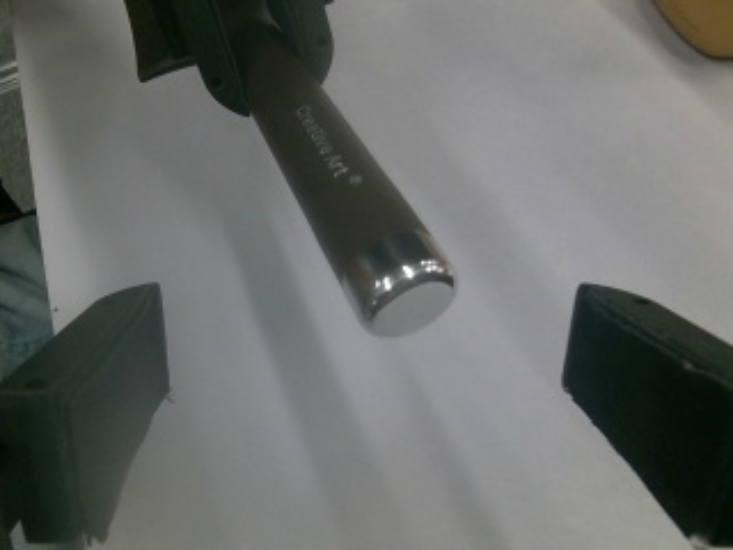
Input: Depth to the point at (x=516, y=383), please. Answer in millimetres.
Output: 183 millimetres
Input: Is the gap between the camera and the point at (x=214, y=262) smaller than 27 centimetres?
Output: yes
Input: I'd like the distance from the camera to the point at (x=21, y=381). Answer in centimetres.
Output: 6 centimetres
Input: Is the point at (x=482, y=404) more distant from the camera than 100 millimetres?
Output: yes
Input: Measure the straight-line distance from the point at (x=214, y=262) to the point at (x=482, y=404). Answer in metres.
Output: 0.12 metres
